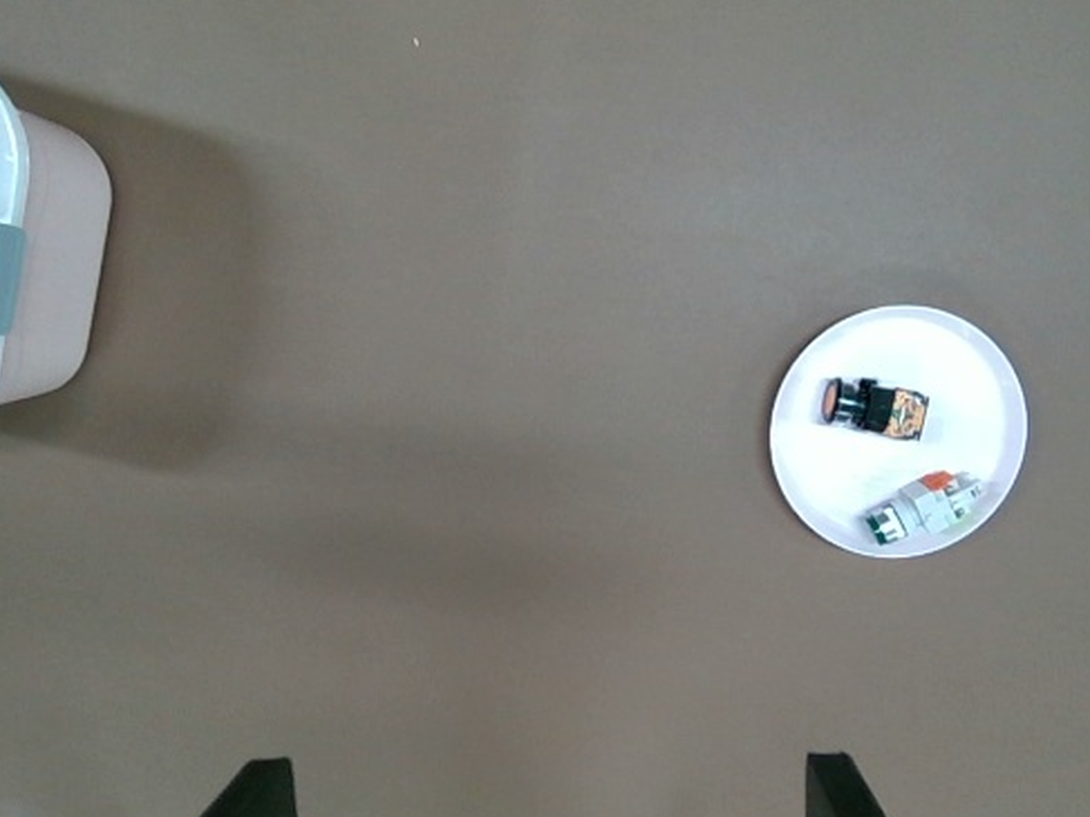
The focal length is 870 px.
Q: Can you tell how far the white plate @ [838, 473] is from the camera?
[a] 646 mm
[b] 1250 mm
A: [a]
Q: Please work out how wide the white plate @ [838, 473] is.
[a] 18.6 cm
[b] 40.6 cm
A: [a]
